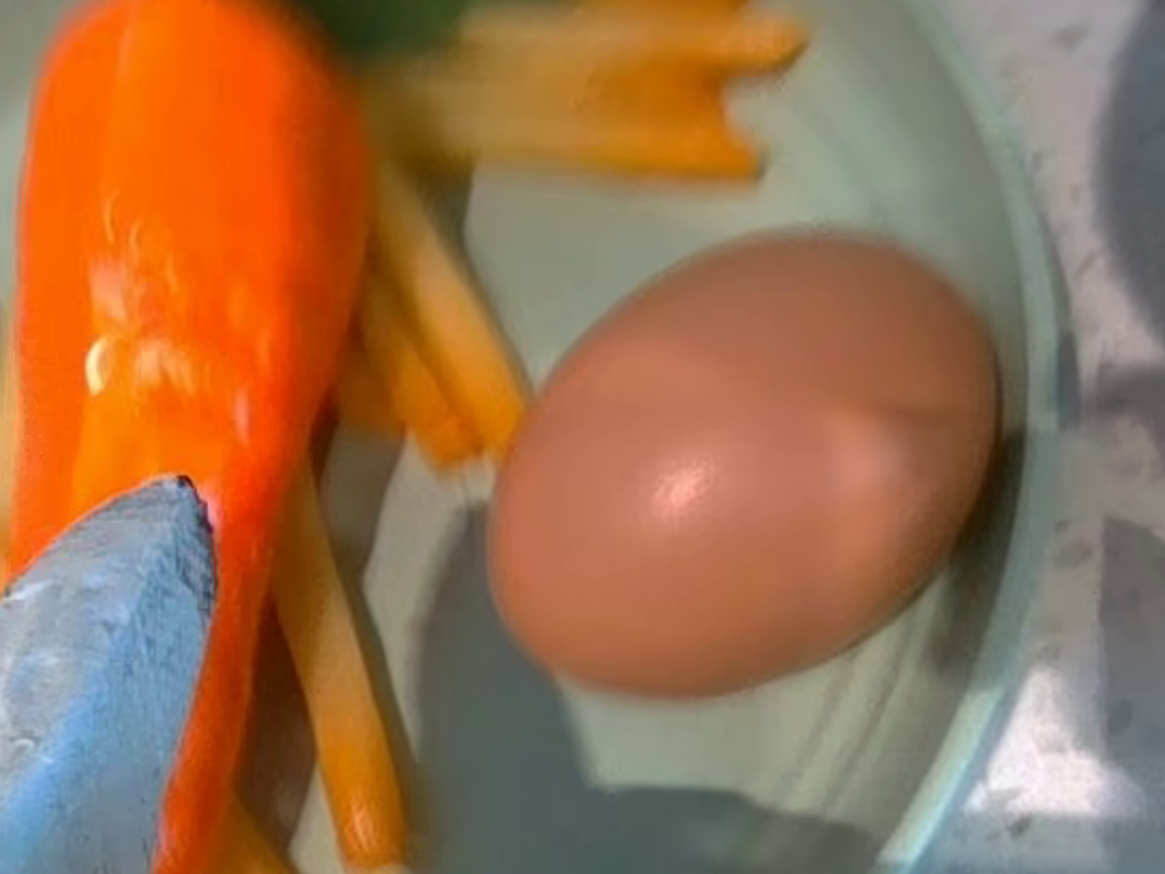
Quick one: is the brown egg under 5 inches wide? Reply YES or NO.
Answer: YES
